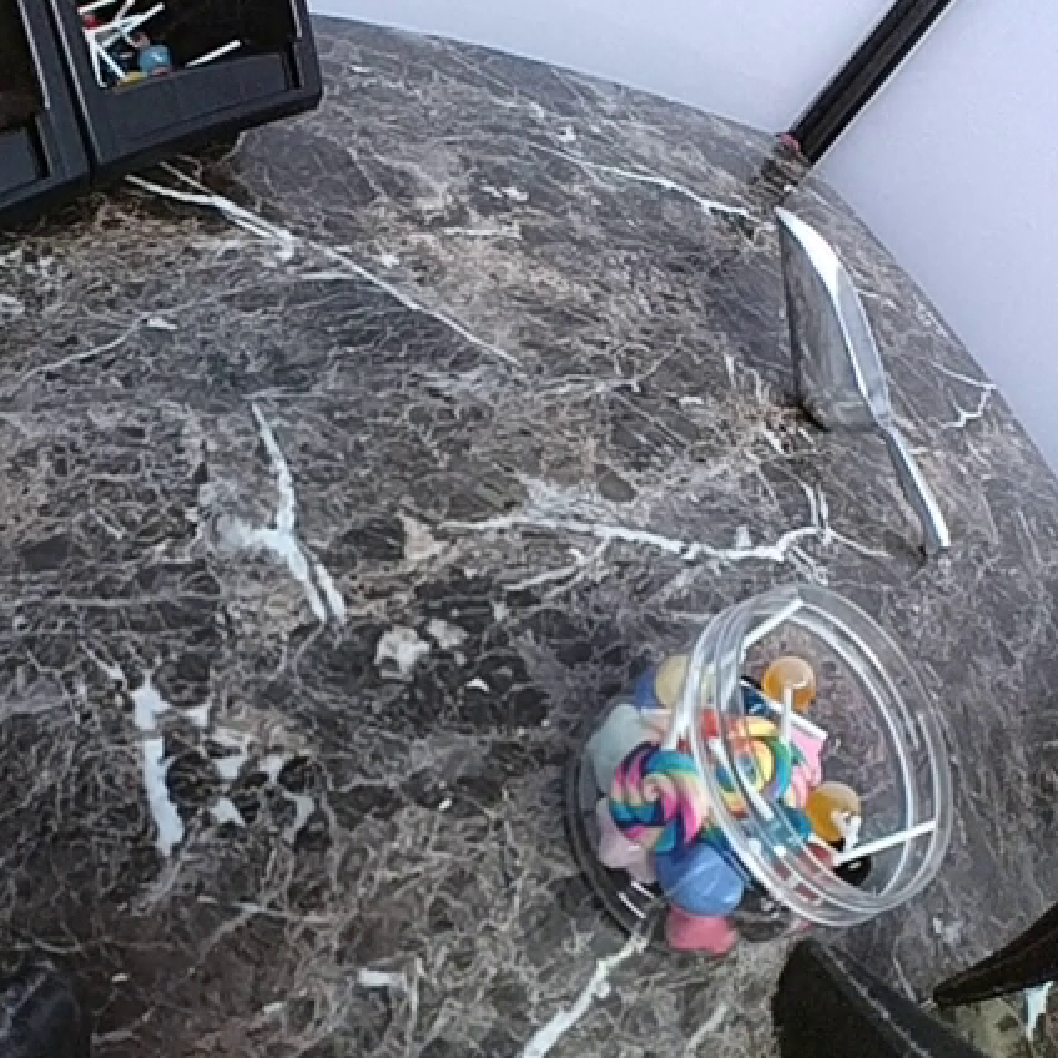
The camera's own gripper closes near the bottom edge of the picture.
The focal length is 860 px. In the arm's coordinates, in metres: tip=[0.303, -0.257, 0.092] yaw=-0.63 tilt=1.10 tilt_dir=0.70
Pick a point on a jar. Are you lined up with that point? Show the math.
Jar: at (762, 789)
Spot straight below the gripper: (266, 1047)
Offset right in the picture ~ 0.099 m
Offset up in the picture ~ 0.053 m
Picture right, in the arm's axes = (cos(yaw), sin(yaw)) = (cos(-0.63), sin(-0.63)) = (0.808, -0.589)
Picture up, in the arm's axes = (-sin(yaw), cos(yaw)) = (0.589, 0.808)
Move = offset right * picture right + offset up * picture up = 0.099 * (0.808, -0.589) + 0.053 * (0.589, 0.808) = (0.111, -0.015) m
Target = tip + move = (0.303, -0.257) + (0.111, -0.015) = (0.414, -0.272) m
Length of the move = sqrt(0.111**2 + (-0.015)**2) = 0.112 m
Lined up (within 0.02 m)? 0.112 >= 0.02, so no
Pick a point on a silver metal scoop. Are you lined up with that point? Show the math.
Silver metal scoop: at (844, 390)
Spot straight below the gripper: (266, 1047)
Offset right in the picture ~ 0.228 m
Offset up in the picture ~ 0.257 m
Picture right, in the arm's axes = (cos(yaw), sin(yaw)) = (cos(-0.63), sin(-0.63)) = (0.808, -0.589)
Picture up, in the arm's axes = (-sin(yaw), cos(yaw)) = (0.589, 0.808)
Move = offset right * picture right + offset up * picture up = 0.228 * (0.808, -0.589) + 0.257 * (0.589, 0.808) = (0.336, 0.073) m
Target = tip + move = (0.303, -0.257) + (0.336, 0.073) = (0.639, -0.184) m
Length of the move = sqrt(0.336**2 + 0.073**2) = 0.344 m
Lined up (within 0.02 m)? 0.344 >= 0.02, so no
